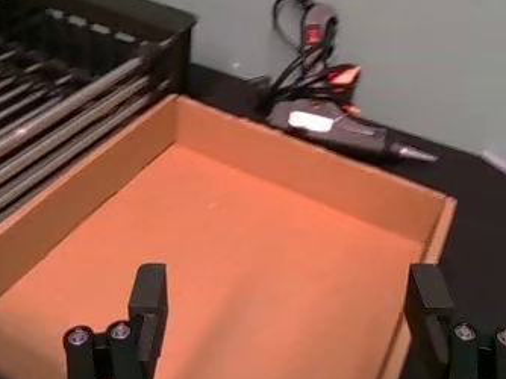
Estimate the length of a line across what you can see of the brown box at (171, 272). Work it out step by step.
True span: about 20.2 cm
Edge pixels: (14, 214), (403, 358)
Apparent span = sqrt((403 - 14)^2 + (358 - 214)^2) = 415 px
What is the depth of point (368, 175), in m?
0.380
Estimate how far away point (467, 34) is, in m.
0.431
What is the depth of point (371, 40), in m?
0.466
